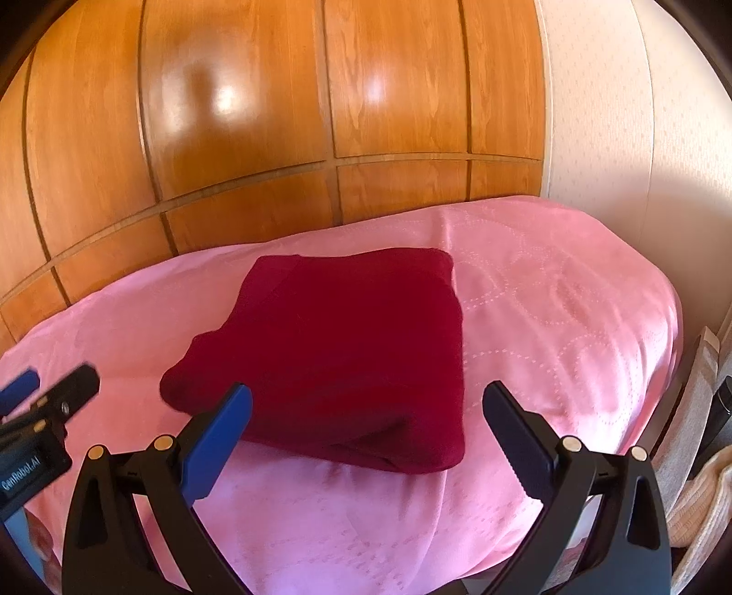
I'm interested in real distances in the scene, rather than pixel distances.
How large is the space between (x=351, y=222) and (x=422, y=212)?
16.0cm

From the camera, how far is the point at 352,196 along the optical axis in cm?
58.5

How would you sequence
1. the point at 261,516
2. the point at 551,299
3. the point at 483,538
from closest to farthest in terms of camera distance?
the point at 483,538 → the point at 261,516 → the point at 551,299

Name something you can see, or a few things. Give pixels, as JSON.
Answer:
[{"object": "pale wall", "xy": [617, 137]}, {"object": "cream knitted fabric", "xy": [700, 503]}, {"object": "dark red garment", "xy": [347, 338]}]

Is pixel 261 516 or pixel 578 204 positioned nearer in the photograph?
pixel 261 516

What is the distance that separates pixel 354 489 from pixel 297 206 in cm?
53.2

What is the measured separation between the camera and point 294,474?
18.3cm

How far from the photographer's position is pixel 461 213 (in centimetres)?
56.6

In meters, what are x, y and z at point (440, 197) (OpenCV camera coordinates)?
(0.190, -0.276, 0.655)

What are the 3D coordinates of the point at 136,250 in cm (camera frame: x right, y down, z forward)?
(-50.2, -12.6, 46.5)

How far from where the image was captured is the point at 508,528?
0.433 feet

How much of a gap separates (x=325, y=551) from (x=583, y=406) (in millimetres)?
252

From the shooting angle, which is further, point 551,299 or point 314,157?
point 314,157

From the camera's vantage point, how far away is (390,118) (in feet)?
1.641

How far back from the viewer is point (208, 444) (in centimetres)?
7.1

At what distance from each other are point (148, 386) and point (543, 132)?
106.9cm

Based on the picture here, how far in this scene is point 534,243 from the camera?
45.9 centimetres

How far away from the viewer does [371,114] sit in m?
0.484
